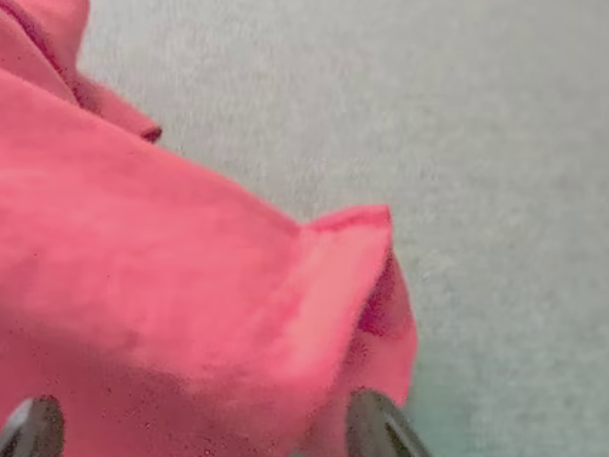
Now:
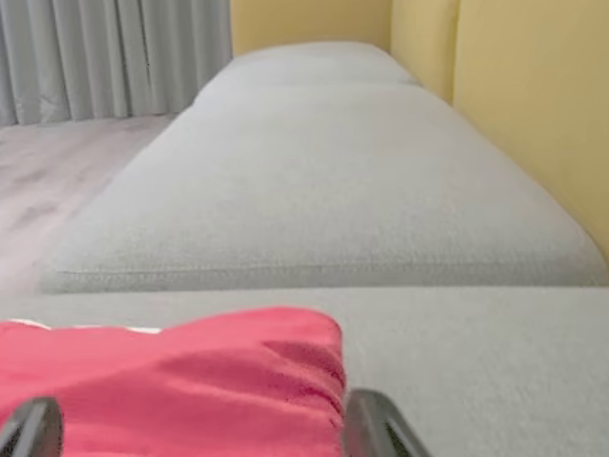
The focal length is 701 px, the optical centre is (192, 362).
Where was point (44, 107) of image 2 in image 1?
out of view
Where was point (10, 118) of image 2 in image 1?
out of view
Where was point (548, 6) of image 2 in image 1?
out of view
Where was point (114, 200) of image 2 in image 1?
out of view
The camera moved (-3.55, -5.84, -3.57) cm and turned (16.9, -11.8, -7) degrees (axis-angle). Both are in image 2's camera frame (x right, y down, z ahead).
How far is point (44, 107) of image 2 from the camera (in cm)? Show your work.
Match in image 1: out of view, so can't triangulate
Depth: about 384.3 cm
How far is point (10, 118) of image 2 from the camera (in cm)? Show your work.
Match in image 1: out of view, so can't triangulate
Depth: about 389.5 cm
